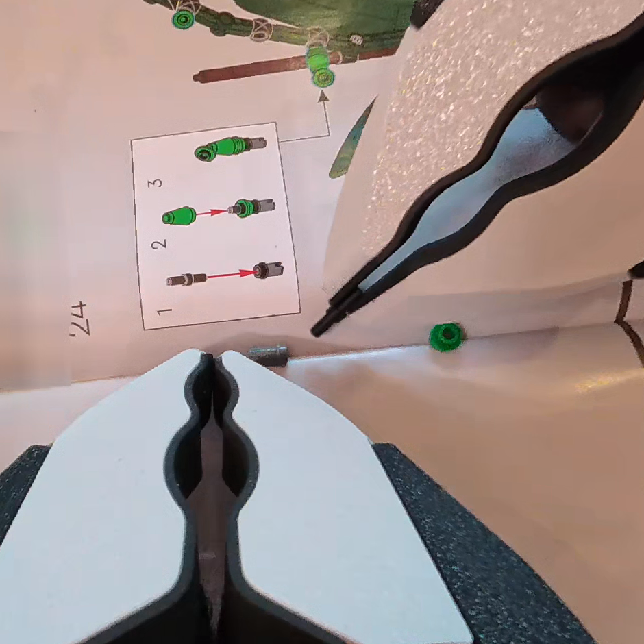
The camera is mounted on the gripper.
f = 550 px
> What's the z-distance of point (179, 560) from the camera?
2.7 in
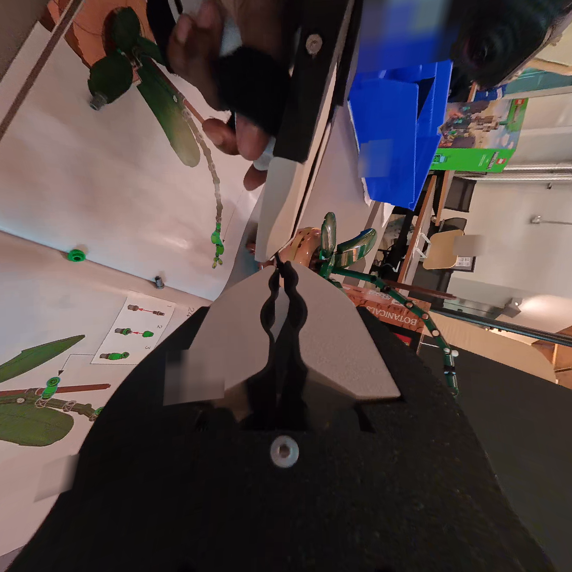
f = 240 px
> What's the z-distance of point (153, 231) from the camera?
7.0 in
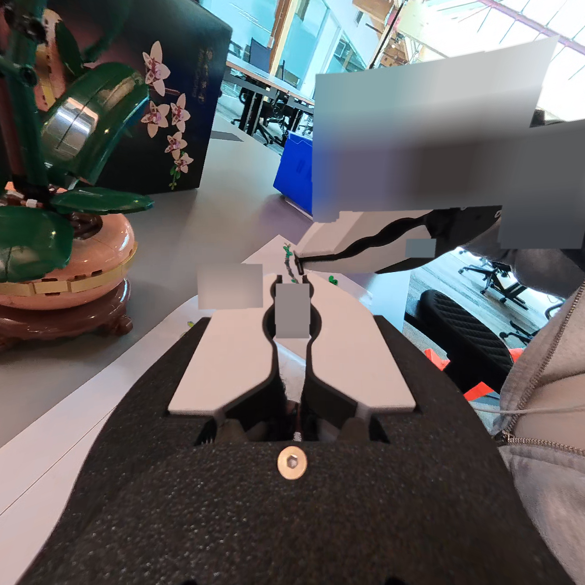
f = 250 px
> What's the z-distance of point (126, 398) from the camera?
2.6 in
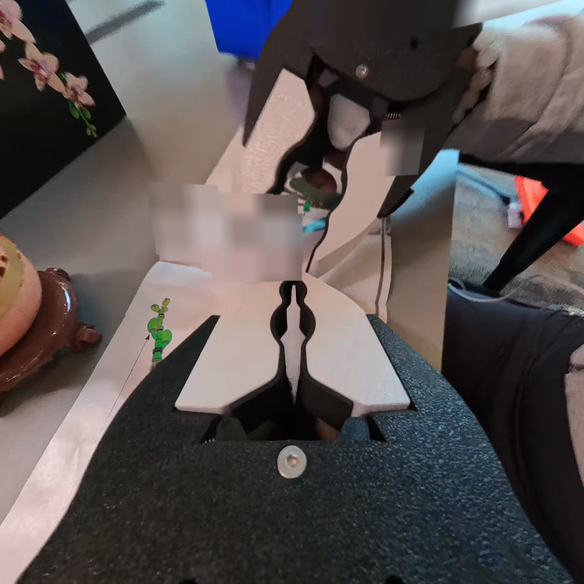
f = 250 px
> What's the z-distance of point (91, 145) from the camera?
10.4 in
